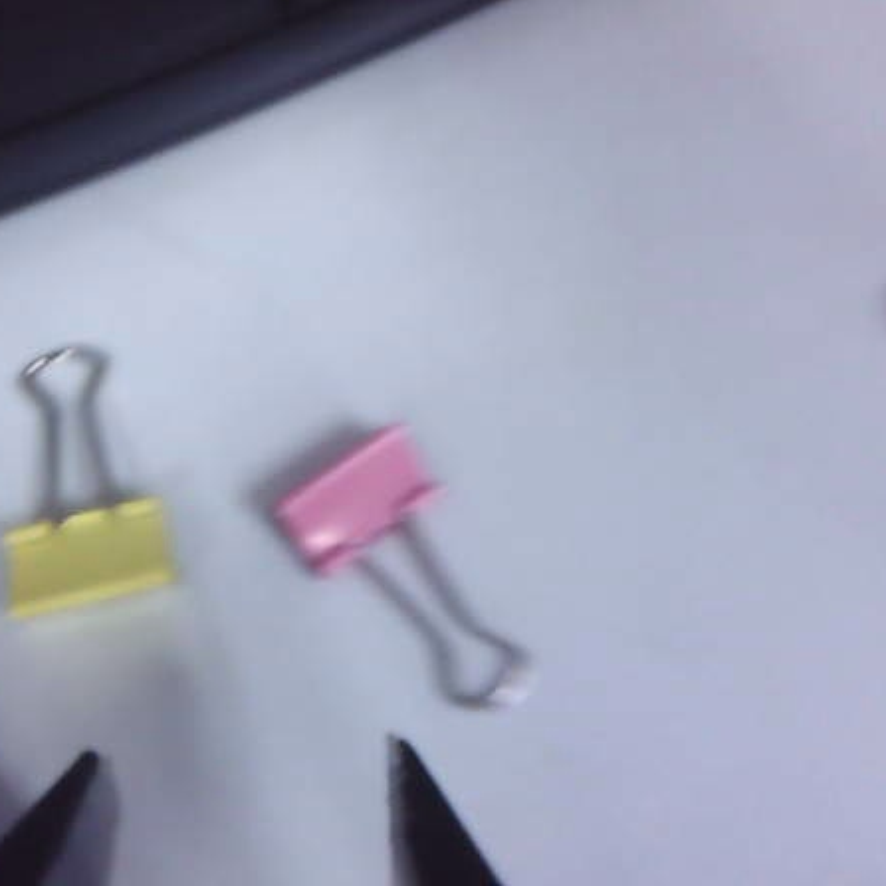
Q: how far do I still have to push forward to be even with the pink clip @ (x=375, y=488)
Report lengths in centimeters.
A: Close to 6.1 centimeters.
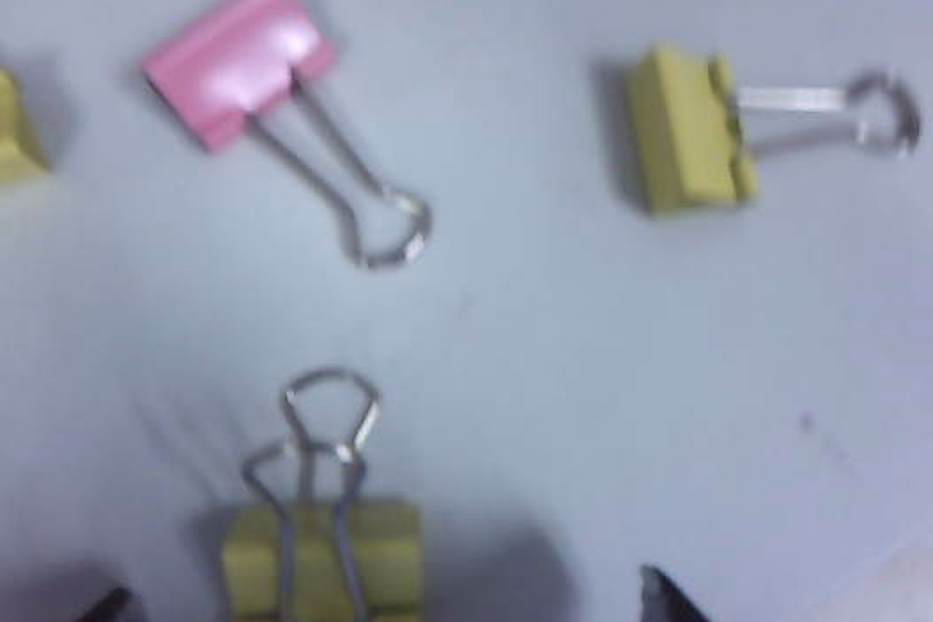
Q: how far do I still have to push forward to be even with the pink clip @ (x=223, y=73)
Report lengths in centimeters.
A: Close to 5.3 centimeters.
